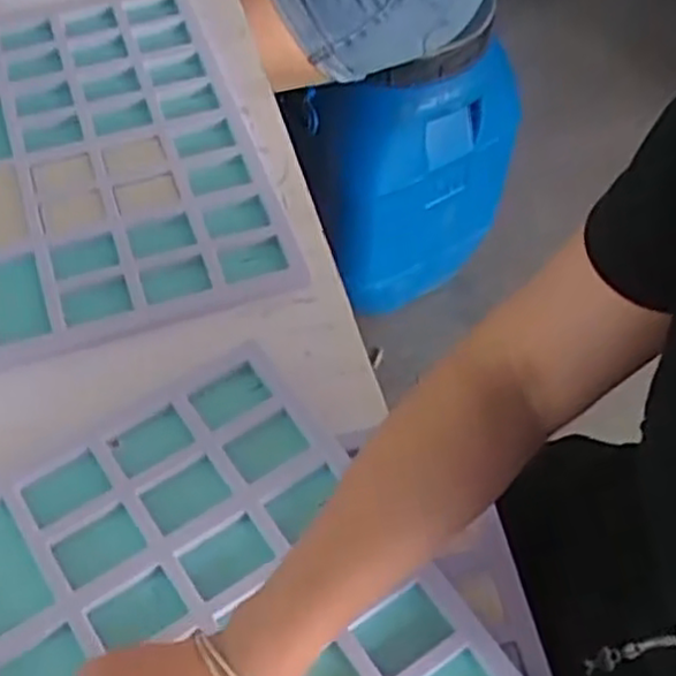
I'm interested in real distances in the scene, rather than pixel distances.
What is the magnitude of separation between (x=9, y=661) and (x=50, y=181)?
0.40 metres

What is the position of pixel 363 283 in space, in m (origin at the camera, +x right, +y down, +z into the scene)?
(0.042, -0.089, 1.370)

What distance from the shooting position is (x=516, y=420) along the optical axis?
42.4 cm

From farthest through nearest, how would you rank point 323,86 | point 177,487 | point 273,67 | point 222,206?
point 323,86 > point 273,67 > point 222,206 > point 177,487

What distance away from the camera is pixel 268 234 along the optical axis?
27.24 inches

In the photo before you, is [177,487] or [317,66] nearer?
[177,487]

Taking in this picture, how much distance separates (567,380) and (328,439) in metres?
0.21

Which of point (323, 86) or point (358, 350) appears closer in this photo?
point (358, 350)

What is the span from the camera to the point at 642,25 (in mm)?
1942

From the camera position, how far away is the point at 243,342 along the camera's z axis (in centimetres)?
62.4

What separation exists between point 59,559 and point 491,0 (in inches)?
36.95

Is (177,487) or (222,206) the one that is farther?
(222,206)

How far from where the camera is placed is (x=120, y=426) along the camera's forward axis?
1.873ft

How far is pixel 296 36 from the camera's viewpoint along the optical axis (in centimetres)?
99.3

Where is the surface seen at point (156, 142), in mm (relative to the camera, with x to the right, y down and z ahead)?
(-164, -175, 748)

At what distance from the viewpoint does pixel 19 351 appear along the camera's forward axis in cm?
61.4

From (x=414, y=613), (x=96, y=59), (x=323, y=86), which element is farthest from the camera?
(x=323, y=86)

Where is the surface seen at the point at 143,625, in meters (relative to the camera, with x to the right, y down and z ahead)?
(-0.123, 0.182, 0.499)

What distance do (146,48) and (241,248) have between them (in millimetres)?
272

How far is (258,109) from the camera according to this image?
81.5 centimetres

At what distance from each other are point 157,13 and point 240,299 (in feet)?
1.25

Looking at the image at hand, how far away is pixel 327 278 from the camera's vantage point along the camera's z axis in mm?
674

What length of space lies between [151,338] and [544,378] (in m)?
0.33
